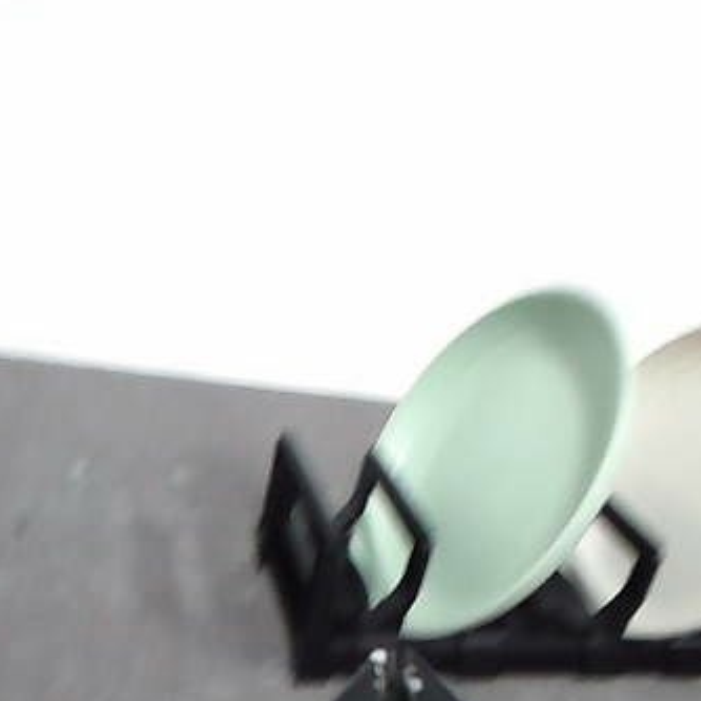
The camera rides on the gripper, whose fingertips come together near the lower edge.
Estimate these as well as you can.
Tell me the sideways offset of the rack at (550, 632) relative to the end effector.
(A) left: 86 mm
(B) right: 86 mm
B
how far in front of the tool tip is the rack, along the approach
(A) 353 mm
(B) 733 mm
A
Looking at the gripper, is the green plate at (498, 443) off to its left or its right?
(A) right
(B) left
A
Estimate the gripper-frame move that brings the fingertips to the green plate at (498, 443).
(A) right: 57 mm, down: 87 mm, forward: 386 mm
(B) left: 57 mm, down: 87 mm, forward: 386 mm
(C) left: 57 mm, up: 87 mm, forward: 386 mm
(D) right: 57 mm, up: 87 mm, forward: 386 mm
A
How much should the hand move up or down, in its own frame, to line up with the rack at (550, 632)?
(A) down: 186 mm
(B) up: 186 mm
A
